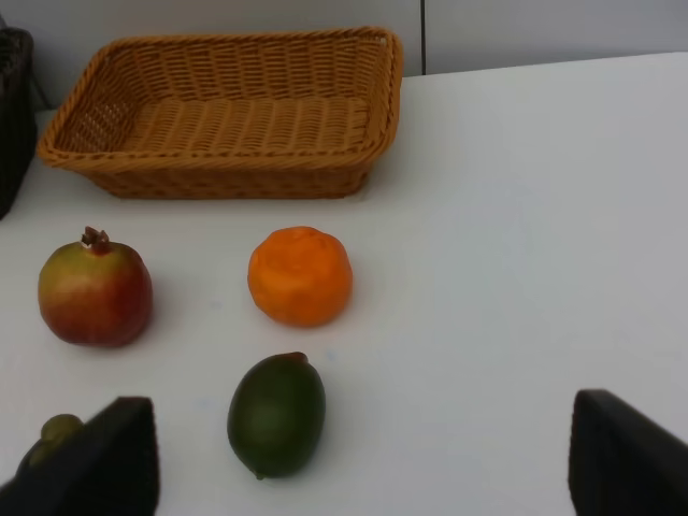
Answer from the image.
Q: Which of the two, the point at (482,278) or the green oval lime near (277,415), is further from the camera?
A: the point at (482,278)
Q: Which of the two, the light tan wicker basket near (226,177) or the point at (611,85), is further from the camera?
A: the point at (611,85)
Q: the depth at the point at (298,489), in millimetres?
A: 387 millimetres
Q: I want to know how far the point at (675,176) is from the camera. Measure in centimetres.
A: 53.0 centimetres
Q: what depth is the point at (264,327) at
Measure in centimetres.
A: 47.2 centimetres
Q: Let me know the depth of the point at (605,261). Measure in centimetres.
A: 47.8 centimetres
